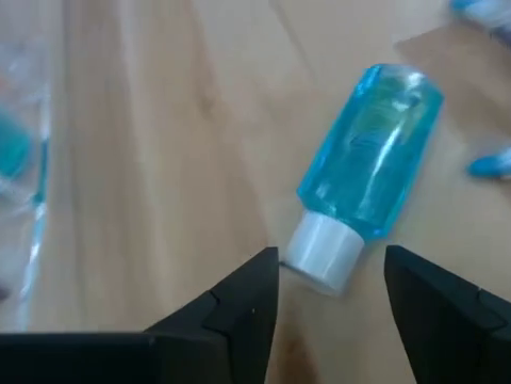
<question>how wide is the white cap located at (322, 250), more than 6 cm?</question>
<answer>No</answer>
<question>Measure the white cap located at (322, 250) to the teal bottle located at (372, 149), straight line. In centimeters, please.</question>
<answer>3.9 cm</answer>
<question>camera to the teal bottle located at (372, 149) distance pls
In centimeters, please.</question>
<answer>It's roughly 11.8 cm from the lens.</answer>
